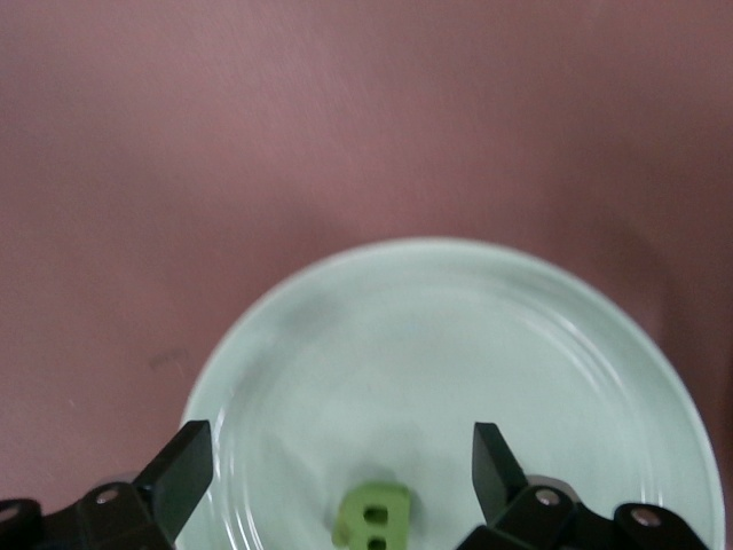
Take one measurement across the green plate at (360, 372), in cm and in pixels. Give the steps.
True span ~ 17.6 cm
Edge pixels: (191, 394), (687, 394)
Span in the image = 687 - 191 = 496 px
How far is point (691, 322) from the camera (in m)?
0.17
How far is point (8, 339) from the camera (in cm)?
20.9
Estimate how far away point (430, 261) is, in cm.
16.6
